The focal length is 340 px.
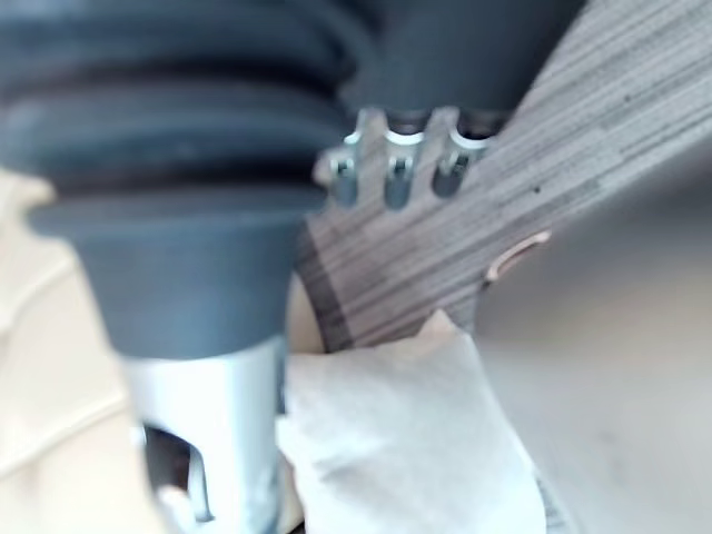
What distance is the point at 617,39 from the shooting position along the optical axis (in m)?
0.519

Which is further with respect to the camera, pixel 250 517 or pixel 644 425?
pixel 644 425

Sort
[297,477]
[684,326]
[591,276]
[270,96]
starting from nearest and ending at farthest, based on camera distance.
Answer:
[270,96] < [684,326] < [591,276] < [297,477]

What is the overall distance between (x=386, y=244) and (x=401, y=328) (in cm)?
16.0

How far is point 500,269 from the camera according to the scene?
545 millimetres

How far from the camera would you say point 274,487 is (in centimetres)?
7.4

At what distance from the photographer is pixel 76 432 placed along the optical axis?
366mm

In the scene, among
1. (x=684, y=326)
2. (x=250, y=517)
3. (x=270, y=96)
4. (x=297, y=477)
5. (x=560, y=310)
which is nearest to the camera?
(x=270, y=96)

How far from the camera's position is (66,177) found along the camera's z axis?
0.044 meters

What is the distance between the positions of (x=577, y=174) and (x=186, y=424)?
0.629 metres

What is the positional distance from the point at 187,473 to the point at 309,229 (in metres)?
0.663

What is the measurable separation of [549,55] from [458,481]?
1.330ft

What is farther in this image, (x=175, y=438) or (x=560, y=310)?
(x=560, y=310)

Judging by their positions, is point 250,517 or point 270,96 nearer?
point 270,96

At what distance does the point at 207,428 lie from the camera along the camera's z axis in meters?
0.062

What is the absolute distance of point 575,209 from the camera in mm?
514

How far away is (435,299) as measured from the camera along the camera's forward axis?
58.1 cm

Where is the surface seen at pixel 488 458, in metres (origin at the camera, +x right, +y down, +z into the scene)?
(0.174, 0.221, 0.409)

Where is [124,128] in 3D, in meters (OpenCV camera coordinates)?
(-0.026, -0.018, 0.040)

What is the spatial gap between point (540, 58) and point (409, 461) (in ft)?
1.175

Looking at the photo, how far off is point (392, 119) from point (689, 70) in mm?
670

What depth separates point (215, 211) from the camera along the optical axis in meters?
0.044

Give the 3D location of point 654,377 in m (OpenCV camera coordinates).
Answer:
(0.104, 0.034, 0.112)
